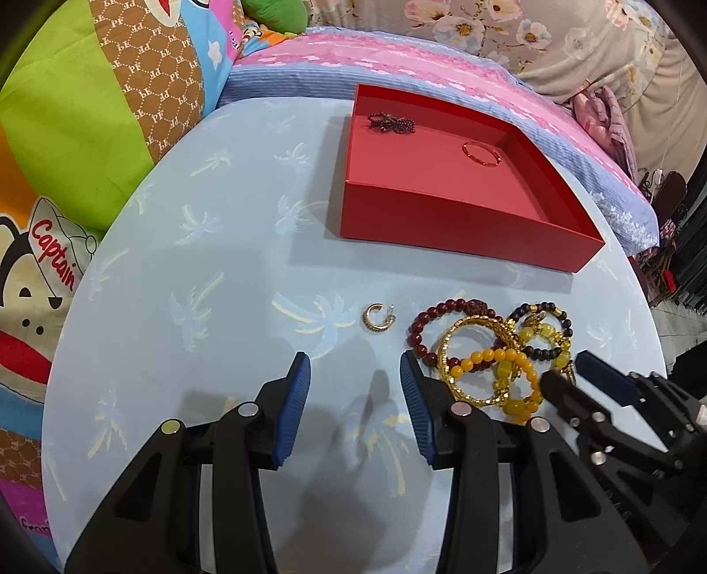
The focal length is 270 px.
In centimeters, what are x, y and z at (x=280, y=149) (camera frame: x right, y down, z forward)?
(-7.6, -14.3, 25.2)

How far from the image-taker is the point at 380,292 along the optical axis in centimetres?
17.4

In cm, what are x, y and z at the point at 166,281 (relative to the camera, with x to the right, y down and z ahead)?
(-13.0, -0.4, 15.7)

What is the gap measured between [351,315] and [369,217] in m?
0.064

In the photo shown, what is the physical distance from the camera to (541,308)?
17.8cm

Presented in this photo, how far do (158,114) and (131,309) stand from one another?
24.2 cm

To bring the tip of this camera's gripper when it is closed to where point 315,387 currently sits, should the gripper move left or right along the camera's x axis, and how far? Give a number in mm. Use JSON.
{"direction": "left", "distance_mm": 20}

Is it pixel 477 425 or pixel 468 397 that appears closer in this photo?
pixel 477 425

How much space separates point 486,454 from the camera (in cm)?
5.5

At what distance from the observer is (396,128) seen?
29.9cm

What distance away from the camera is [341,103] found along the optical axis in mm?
342

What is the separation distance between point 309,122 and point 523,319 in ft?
1.049

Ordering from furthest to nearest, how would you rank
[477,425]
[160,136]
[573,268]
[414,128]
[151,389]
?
[414,128]
[160,136]
[573,268]
[151,389]
[477,425]

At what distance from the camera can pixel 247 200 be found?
0.673ft

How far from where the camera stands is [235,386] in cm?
13.1

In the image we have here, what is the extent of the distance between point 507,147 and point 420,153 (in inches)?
6.84

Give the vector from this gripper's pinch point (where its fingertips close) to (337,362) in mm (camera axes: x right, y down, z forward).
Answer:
(-8, 7, 16)

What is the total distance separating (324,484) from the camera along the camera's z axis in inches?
4.34

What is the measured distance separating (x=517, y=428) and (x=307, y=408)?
4.01 inches

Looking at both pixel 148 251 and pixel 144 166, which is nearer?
pixel 148 251

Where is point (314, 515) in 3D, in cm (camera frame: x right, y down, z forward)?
(-1.9, 11.5, 10.0)

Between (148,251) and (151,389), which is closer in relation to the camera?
(151,389)

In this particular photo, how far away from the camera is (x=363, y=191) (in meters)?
0.154

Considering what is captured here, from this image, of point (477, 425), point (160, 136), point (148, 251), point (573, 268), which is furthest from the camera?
point (160, 136)

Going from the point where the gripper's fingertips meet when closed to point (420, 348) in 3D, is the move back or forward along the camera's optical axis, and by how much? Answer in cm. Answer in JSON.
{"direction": "forward", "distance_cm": 2.2}

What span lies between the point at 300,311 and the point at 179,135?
31.0 cm

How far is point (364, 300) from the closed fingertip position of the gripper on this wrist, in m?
0.048
